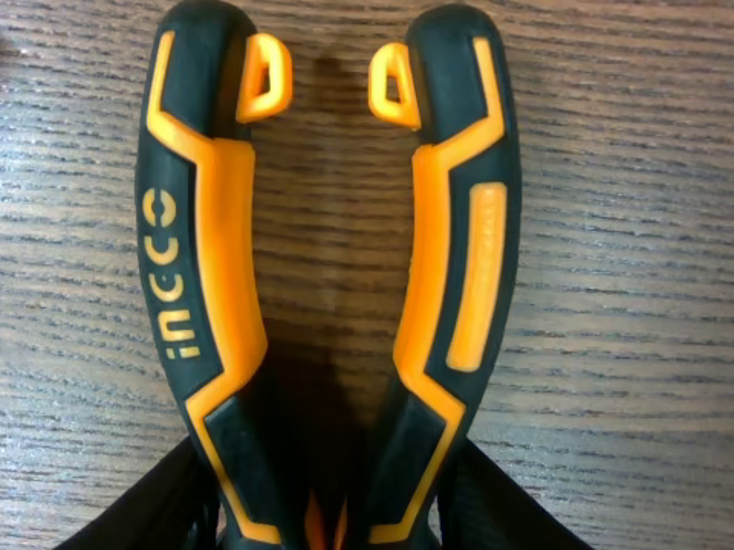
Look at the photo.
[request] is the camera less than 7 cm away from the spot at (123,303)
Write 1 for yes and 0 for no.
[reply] 0
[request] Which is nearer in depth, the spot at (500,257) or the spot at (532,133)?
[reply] Going with the spot at (500,257).
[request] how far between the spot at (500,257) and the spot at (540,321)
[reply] Around 4.0 cm.
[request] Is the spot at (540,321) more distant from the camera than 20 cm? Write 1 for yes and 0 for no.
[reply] 0
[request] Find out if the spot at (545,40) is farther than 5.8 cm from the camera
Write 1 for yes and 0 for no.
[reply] 1
